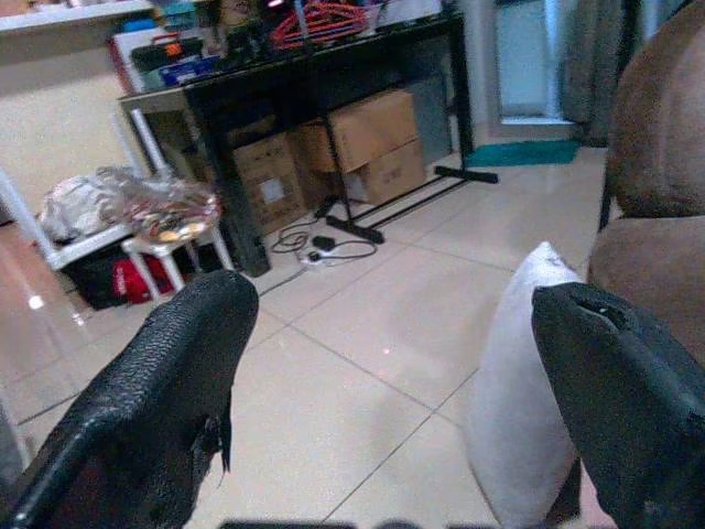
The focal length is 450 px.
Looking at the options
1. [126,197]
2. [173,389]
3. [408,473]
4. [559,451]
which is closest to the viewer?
[173,389]

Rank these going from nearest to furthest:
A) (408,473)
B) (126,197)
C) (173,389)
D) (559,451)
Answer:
(173,389) → (559,451) → (408,473) → (126,197)

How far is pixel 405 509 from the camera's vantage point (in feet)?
2.512

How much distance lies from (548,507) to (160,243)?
121.5 cm

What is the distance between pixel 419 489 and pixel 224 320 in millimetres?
823

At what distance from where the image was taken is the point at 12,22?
1385 millimetres

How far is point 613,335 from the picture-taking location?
7.4 centimetres

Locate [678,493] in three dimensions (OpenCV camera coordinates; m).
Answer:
(0.045, 0.032, 0.063)

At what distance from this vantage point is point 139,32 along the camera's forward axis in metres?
1.608

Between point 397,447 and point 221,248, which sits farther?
point 221,248

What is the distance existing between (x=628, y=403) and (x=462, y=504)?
794mm

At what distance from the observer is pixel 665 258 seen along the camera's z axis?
595 millimetres

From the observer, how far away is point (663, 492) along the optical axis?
64 millimetres

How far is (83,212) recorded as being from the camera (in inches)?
60.32

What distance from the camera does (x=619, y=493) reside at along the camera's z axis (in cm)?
7.1

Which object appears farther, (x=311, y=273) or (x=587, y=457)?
(x=311, y=273)

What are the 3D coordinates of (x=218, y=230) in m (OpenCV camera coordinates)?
(-0.472, -0.112, 1.507)

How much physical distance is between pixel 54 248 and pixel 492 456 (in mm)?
1487

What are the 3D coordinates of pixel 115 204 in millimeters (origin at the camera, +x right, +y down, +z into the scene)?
(-782, -192, 1427)

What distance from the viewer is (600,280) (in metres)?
0.636

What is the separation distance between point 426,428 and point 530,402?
0.334 m

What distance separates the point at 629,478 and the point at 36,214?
200.8 cm

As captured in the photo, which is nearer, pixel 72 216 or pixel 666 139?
pixel 666 139
